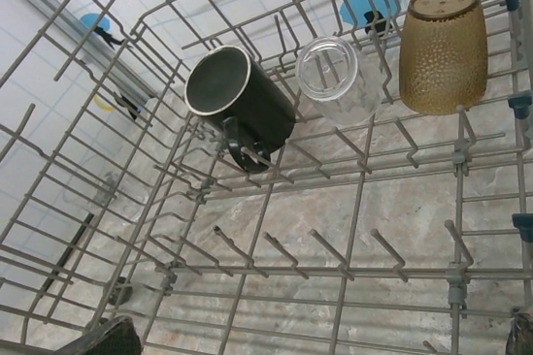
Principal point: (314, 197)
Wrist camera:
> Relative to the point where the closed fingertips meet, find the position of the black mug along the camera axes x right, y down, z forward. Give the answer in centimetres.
-7.3, -12.9, 25.9
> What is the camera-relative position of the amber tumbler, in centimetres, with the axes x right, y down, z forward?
9.4, -10.9, 27.3
